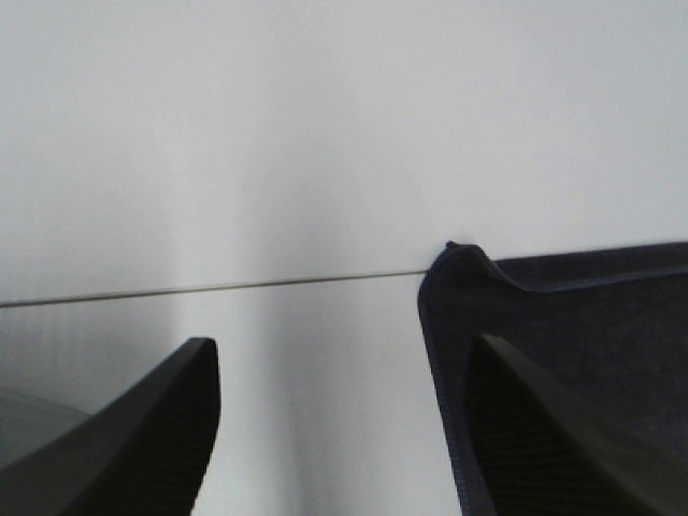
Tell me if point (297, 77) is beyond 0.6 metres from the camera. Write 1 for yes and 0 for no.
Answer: 0
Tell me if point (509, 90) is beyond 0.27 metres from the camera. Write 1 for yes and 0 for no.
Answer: 1
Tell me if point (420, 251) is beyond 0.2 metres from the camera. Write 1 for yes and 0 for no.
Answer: 1
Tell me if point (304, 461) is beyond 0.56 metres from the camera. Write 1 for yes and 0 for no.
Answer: 0
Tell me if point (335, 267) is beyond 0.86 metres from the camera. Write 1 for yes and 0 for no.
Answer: 0
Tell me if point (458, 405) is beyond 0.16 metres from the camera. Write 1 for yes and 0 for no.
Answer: 1
